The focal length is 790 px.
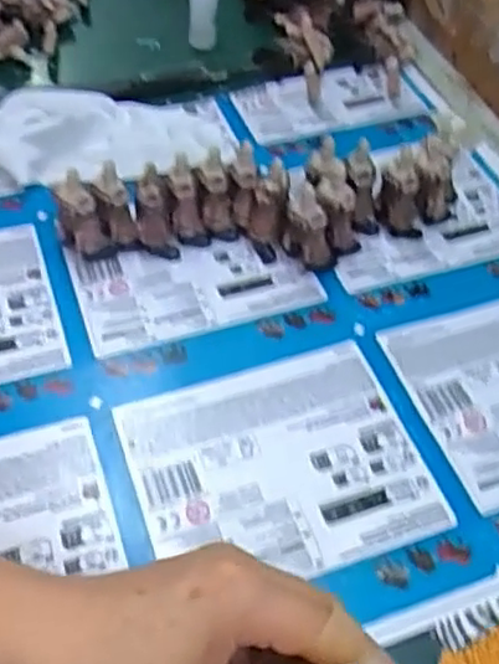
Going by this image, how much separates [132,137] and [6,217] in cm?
10.2

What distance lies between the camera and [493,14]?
537 millimetres

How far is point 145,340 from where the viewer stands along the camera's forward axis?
42.4 cm

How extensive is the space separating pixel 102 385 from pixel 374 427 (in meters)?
0.14

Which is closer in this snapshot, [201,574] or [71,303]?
[201,574]

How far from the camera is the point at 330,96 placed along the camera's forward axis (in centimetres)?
56.6

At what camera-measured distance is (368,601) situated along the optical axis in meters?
0.35

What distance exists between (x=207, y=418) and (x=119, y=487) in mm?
54

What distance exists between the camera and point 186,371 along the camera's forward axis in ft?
1.35

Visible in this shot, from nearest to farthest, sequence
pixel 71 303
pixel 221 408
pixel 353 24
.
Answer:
1. pixel 221 408
2. pixel 71 303
3. pixel 353 24

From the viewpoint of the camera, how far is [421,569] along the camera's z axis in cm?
35.5

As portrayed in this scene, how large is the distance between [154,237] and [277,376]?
112 mm

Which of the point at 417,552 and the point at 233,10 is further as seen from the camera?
the point at 233,10

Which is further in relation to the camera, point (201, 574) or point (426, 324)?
point (426, 324)

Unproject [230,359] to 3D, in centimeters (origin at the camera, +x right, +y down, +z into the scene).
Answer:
(-1.0, 1.4, 41.7)

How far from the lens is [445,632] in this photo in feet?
1.12

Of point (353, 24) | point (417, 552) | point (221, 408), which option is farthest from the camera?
point (353, 24)

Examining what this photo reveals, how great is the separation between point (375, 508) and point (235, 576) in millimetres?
114

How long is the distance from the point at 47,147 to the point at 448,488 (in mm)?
308

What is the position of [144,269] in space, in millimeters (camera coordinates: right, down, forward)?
(-61, -36, 453)

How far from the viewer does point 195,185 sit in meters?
0.44

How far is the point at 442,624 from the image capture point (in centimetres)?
34.2

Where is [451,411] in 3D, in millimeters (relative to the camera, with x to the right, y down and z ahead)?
(102, 40, 406)
